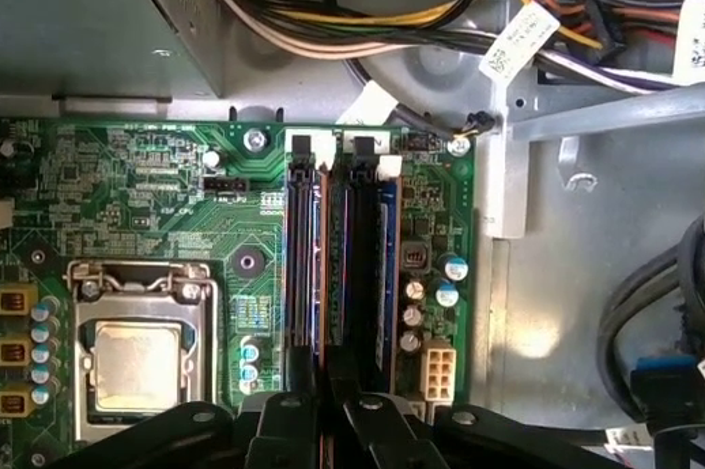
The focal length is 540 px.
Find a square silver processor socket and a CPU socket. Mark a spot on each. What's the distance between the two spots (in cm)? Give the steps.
Square silver processor socket: pixel (135, 375), depth ~ 19.0 cm
CPU socket: pixel (144, 314), depth ~ 18.9 cm
Difference in the image plane ~ 2.2 cm
Depth difference = 19.0 - 18.9 = 0.1 cm
Distance = sqrt(difference in the image plane**2 + depth difference**2) = sqrt(2.2**2 + 0.1**2) = 2.2 cm
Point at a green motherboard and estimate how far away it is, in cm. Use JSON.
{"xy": [56, 280], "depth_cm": 19.1}
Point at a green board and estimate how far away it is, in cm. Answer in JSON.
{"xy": [102, 189], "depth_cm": 19.1}
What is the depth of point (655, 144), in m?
0.21
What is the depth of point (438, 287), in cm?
18.6
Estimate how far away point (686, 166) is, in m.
0.21
